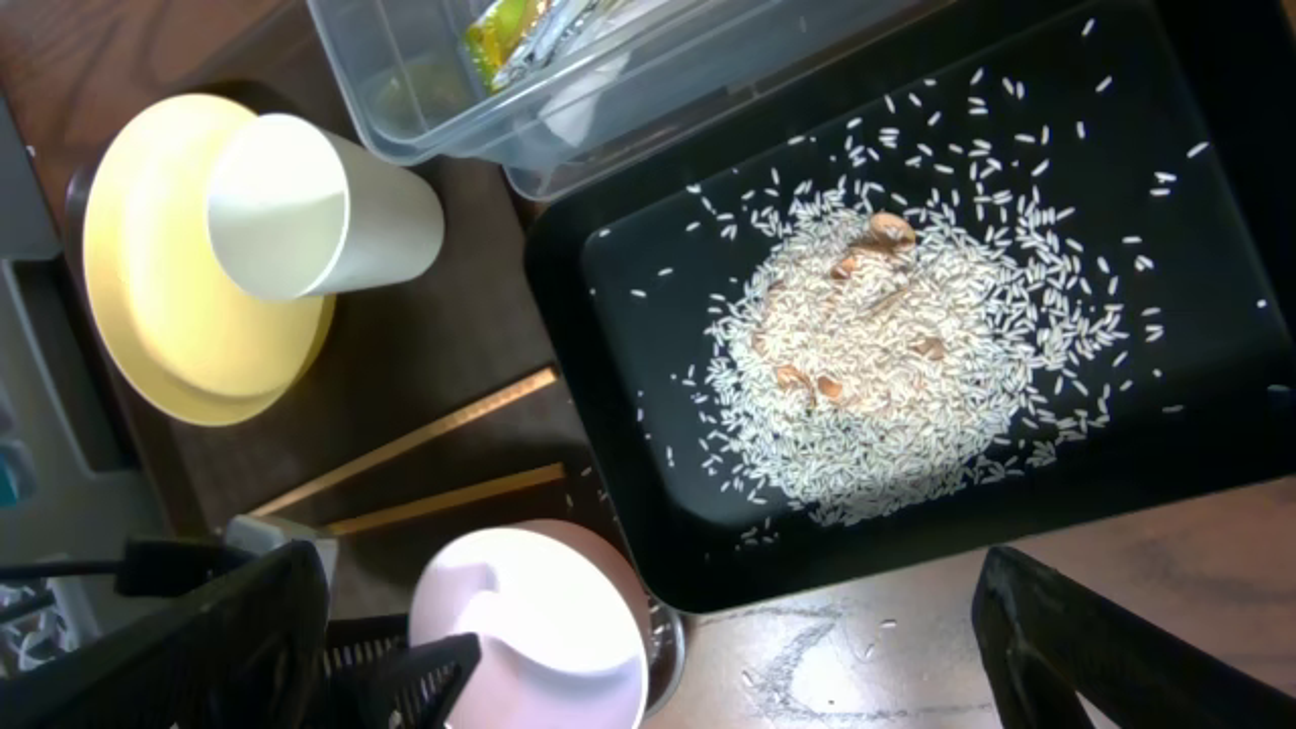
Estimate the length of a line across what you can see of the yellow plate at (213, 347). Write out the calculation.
True size: about 18.1 cm
Opposite edges: (133, 119), (256, 413)
Size in pixels = sqrt((256 - 133)^2 + (413 - 119)^2) = 319 px
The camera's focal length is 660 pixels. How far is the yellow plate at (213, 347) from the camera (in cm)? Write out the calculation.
Distance = focal length * true size / size in pixels = 660 * 18.1 / 319 = 37.4 cm
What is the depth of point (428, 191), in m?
0.330
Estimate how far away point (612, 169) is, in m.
0.284
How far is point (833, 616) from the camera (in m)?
0.301
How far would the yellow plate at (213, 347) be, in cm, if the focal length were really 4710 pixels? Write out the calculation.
Distance = focal length * true size / size in pixels = 4710 * 18.1 / 319 = 267.2 cm
